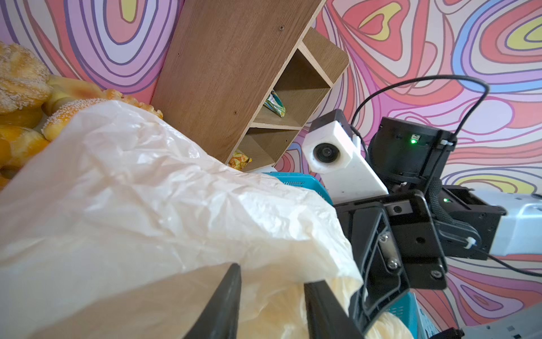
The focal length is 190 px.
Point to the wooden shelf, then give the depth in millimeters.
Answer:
(229, 74), 362 millimeters

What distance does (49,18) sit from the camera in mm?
291

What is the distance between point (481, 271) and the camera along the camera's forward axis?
520 millimetres

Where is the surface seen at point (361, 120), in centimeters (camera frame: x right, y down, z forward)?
(28.5, -13.8, 61.0)

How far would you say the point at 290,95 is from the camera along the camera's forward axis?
63.2 centimetres

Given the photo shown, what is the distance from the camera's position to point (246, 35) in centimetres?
33.6

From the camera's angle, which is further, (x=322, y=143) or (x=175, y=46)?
(x=175, y=46)

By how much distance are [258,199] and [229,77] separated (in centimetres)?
32.6

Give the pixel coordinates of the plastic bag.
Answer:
(147,191)

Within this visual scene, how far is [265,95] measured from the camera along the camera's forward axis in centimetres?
33.5

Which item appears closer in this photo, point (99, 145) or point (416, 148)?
point (99, 145)

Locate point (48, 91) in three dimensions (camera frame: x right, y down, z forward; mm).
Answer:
(-310, -97, 261)

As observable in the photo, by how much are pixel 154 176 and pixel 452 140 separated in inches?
10.56

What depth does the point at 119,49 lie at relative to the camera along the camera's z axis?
37.6 cm

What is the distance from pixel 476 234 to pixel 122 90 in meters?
0.630

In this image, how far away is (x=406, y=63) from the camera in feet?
1.766

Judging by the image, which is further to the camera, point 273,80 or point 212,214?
point 273,80

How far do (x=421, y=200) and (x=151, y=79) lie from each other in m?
0.556

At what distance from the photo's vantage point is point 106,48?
0.361m
